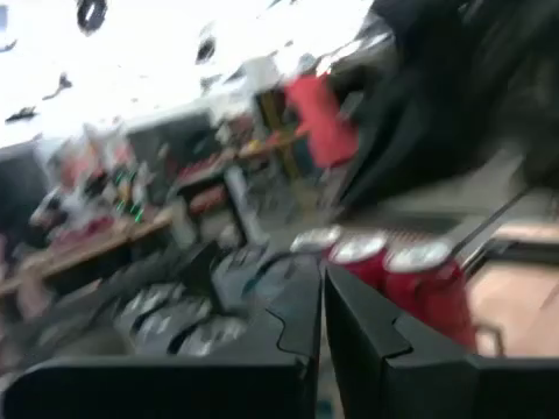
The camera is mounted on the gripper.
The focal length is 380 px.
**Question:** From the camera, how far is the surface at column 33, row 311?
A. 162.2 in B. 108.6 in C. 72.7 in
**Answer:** B

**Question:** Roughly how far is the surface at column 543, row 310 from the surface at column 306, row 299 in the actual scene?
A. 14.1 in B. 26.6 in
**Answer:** B

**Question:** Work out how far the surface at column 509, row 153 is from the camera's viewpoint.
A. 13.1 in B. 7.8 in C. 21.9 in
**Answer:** B

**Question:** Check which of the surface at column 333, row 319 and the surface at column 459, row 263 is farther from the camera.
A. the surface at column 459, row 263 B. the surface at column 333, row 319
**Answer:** A

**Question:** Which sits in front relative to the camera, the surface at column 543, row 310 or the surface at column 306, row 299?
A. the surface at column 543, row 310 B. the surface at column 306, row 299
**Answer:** B

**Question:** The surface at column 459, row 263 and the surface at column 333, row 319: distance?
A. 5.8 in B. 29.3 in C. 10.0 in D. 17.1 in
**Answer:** C

